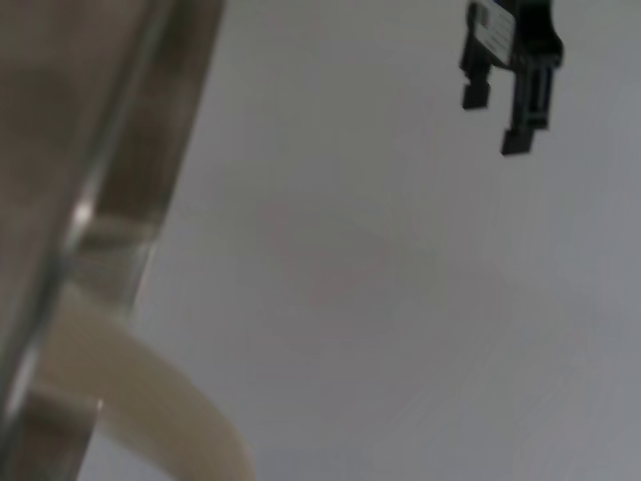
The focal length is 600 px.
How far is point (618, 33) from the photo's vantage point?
1.936 feet

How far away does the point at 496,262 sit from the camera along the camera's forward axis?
21.72 inches

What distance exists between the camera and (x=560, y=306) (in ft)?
1.797

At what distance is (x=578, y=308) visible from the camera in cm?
54.9

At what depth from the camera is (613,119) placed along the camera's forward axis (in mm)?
583

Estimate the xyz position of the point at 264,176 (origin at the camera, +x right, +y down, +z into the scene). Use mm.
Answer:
(-57, -59, 552)

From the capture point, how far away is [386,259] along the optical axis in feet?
1.784

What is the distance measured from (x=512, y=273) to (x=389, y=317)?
12.1cm

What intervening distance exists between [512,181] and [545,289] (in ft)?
0.338

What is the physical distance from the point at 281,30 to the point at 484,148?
219 millimetres

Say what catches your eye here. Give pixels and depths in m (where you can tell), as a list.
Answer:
- small white label [496,24]
- worktop [381,301]: 0.534 m

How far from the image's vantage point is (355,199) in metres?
0.553

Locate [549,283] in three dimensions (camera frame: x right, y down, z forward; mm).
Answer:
(201, 37, 552)

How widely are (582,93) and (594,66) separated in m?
0.029

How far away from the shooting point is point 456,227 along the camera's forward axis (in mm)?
556
